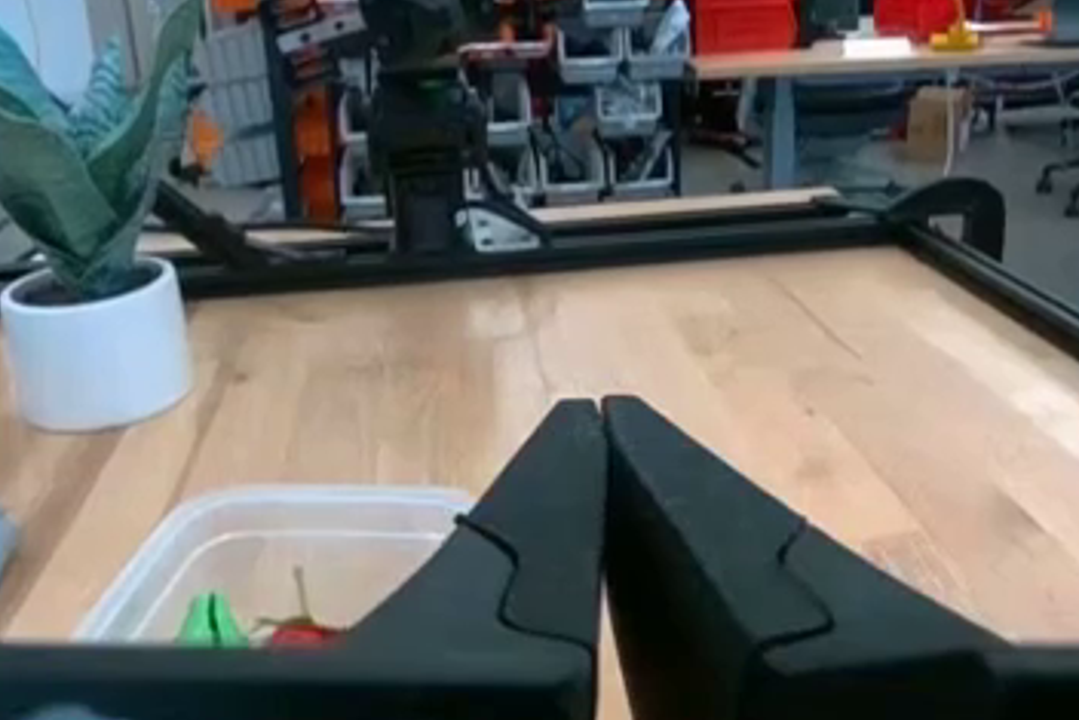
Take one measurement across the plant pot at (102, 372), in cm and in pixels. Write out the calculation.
True size ≈ 9.2 cm
Opposite edges: (10, 355), (184, 339)
Apparent size = √((184 - 10)² + (355 - 339)²) = 175 px
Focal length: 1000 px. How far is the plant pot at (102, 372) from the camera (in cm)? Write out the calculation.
Distance from the camera = focal length × true size / apparent size = 1000 × 9.2 / 175 = 52.6 cm
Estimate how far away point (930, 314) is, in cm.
63.3
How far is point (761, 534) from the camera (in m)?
0.071
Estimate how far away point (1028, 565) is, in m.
0.387
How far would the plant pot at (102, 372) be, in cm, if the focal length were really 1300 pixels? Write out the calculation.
Distance from the camera = focal length × true size / apparent size = 1300 × 9.2 / 175 = 68.3 cm
